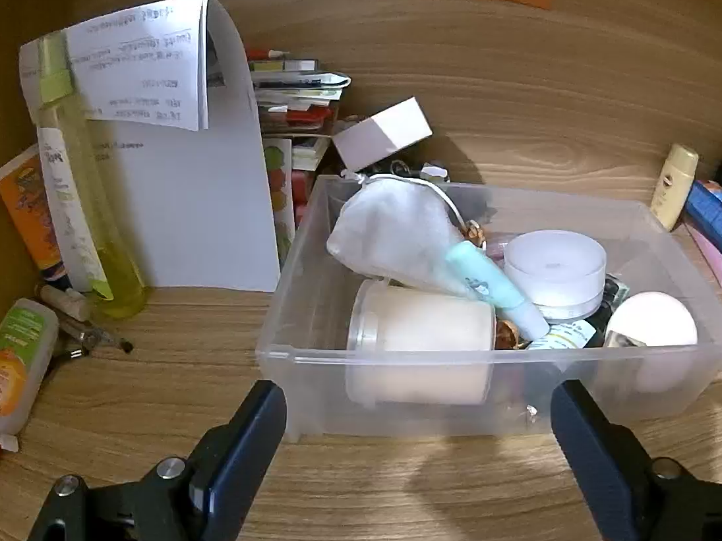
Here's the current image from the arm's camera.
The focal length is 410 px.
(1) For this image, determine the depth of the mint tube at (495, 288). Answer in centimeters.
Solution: Approximately 20.7 cm.
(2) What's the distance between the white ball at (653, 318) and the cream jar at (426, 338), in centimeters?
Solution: Approximately 14.2 cm.
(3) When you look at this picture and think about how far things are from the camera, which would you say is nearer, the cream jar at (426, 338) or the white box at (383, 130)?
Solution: The cream jar.
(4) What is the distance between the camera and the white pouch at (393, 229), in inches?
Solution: Approximately 7.9 in.
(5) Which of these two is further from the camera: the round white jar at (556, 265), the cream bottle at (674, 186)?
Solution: The cream bottle.
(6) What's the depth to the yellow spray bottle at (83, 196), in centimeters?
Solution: Approximately 19.7 cm.
